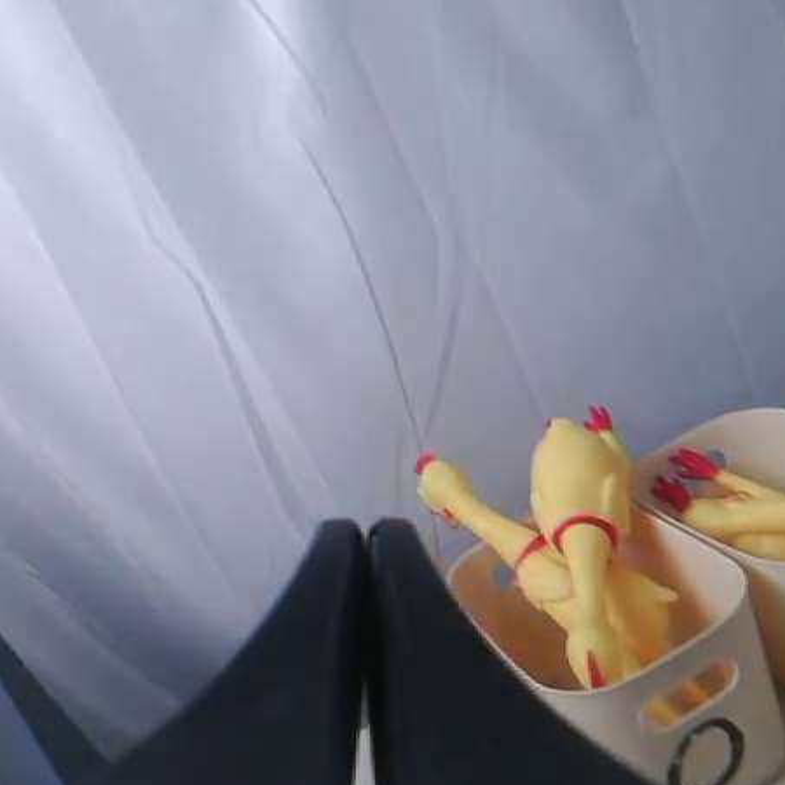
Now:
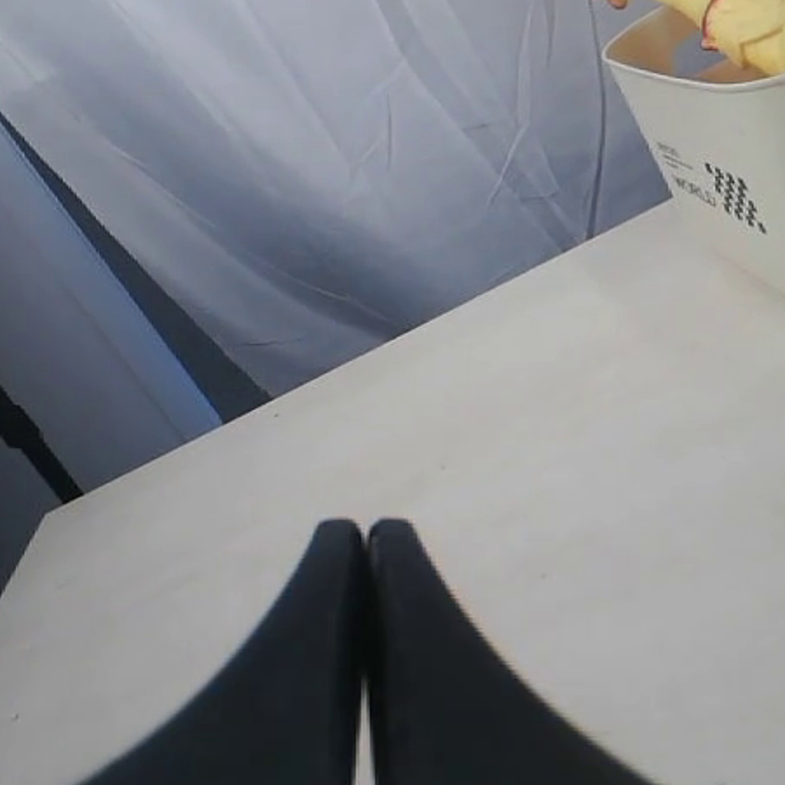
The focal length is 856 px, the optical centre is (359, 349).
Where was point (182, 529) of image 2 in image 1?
out of view
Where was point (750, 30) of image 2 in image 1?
[546, 593]
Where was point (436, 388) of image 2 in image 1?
out of view
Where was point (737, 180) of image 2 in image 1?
hidden
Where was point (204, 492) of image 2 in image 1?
out of view
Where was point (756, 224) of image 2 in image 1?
hidden
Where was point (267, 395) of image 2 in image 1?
hidden
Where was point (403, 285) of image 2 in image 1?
hidden
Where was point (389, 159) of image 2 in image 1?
[268, 590]
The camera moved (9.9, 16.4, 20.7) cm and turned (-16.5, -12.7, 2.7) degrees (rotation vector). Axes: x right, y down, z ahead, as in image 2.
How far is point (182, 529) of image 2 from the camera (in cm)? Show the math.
In image 1: out of view, so can't triangulate
Depth: about 62.8 cm
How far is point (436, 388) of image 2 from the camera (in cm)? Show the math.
In image 1: out of view, so can't triangulate
Depth: about 60.7 cm
